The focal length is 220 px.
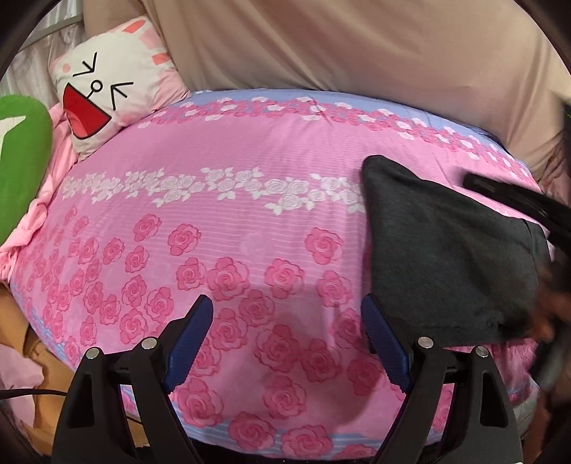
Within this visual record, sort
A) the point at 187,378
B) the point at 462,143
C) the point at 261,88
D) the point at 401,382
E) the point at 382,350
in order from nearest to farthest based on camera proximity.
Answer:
the point at 401,382
the point at 382,350
the point at 187,378
the point at 462,143
the point at 261,88

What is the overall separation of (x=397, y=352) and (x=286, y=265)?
0.442 ft

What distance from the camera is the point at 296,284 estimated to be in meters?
0.18

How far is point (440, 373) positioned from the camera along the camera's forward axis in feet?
0.17

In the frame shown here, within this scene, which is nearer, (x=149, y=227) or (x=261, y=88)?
(x=149, y=227)

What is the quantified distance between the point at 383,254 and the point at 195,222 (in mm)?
189

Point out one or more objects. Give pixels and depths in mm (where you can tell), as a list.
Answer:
- beige curtain (339,46)
- bed (228,228): 217 mm
- green cushion (21,161)
- white cartoon-face pillow (114,86)
- pants (443,250): 182 mm

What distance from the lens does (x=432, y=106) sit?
426 mm

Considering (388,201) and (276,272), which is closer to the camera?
(276,272)

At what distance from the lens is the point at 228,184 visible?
0.26m

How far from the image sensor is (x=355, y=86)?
0.45m

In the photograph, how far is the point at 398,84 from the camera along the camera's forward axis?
1.298 feet

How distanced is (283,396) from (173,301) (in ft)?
0.39

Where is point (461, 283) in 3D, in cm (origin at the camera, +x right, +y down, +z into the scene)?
(16.5, 4.2, 15.8)

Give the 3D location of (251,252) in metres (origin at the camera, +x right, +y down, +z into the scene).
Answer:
(-0.033, 0.012, 0.201)

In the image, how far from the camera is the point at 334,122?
37.1 cm

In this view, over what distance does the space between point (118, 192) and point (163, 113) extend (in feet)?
1.04

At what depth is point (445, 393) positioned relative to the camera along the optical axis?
0.12 meters
